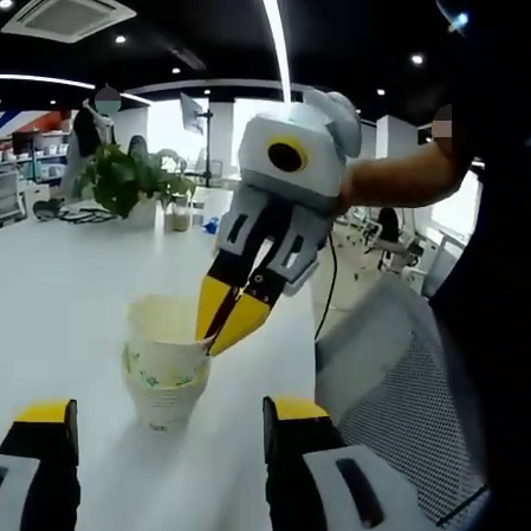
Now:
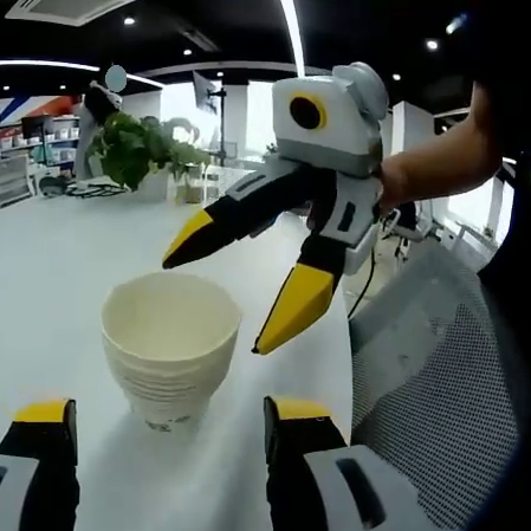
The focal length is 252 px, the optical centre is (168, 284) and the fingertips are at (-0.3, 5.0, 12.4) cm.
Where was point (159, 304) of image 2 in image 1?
[162, 321]
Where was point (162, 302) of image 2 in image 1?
[165, 319]
